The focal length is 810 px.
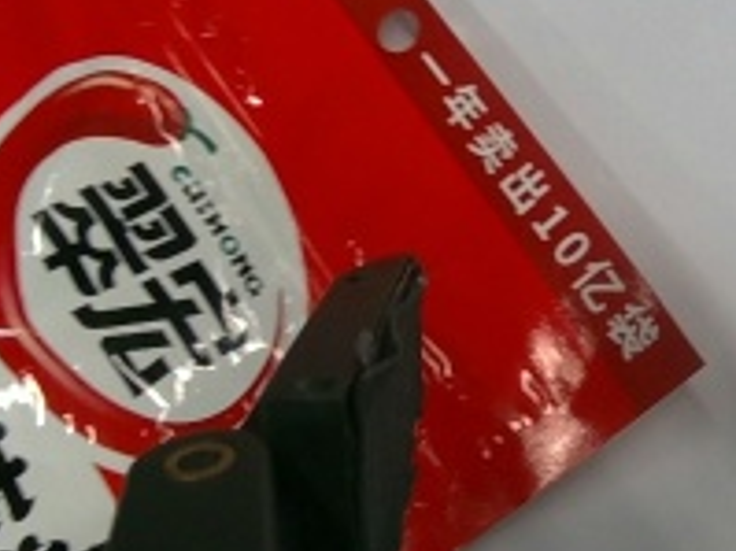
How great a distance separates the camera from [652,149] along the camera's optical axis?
13.7cm

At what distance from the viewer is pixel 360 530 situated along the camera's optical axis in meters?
0.07

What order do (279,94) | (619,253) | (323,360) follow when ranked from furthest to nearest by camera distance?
(279,94), (619,253), (323,360)

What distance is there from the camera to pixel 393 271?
0.318 ft

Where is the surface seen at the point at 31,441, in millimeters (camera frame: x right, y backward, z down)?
(-61, -164, 31)

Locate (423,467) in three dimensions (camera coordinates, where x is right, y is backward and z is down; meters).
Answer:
(0.010, -0.137, 0.032)

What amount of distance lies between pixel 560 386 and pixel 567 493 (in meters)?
0.02

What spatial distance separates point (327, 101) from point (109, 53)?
1.87 inches

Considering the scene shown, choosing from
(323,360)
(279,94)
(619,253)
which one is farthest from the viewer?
(279,94)

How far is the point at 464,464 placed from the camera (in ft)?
0.44

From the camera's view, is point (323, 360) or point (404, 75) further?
point (404, 75)

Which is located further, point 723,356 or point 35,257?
point 35,257

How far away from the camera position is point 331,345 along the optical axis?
80 mm

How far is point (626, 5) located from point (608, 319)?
6.1 centimetres

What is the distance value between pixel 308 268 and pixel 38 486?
65mm

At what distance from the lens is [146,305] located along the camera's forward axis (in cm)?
16.0

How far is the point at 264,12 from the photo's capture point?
15.6 cm

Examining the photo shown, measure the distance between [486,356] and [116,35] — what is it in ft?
0.32

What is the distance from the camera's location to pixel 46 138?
171mm

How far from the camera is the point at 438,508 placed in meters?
0.14

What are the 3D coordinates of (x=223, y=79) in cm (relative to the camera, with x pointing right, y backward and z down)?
(-2.6, -15.8, -3.7)

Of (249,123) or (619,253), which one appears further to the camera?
(249,123)

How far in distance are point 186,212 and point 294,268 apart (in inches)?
0.97
